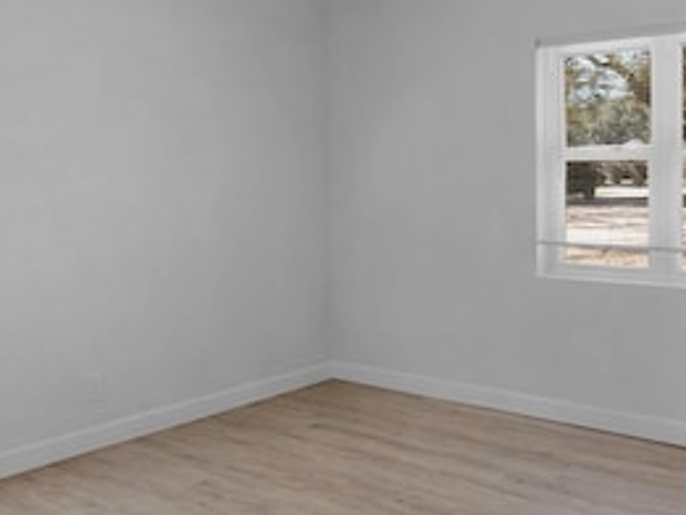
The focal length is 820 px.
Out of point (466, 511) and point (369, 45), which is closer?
point (466, 511)

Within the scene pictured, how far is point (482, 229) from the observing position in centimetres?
465

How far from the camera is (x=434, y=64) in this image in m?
4.80

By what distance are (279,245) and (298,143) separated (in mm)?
656

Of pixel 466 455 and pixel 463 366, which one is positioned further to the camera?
pixel 463 366

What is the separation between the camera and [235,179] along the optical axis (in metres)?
4.97

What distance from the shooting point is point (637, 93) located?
4064mm

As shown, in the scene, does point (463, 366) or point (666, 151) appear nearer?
point (666, 151)

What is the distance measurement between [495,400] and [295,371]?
4.40 feet

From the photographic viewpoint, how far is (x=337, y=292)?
5488 millimetres

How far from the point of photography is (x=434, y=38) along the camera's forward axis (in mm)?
4790

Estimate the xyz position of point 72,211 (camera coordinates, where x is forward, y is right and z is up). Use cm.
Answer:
(428, -125, 24)

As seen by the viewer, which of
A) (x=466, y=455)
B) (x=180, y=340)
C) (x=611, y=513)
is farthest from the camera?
(x=180, y=340)

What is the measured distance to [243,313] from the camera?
16.7ft

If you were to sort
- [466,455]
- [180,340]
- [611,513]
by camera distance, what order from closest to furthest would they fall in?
1. [611,513]
2. [466,455]
3. [180,340]

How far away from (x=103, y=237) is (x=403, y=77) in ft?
6.24

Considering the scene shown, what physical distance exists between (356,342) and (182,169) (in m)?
1.56

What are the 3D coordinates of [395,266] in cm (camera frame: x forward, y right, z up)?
(512, 35, -5)

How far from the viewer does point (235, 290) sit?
5.04m

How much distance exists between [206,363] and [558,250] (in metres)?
2.08

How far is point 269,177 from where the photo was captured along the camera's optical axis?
16.9ft

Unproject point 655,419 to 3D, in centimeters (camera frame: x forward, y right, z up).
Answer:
(395, 157, -81)

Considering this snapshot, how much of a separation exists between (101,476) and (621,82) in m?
3.14
